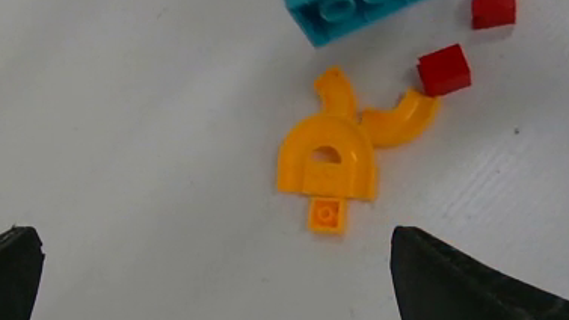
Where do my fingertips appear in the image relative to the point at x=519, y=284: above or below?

above

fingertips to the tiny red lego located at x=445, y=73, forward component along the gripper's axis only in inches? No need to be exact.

5

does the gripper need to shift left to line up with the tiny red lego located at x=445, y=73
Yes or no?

no

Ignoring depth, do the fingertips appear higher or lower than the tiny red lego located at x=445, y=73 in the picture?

lower

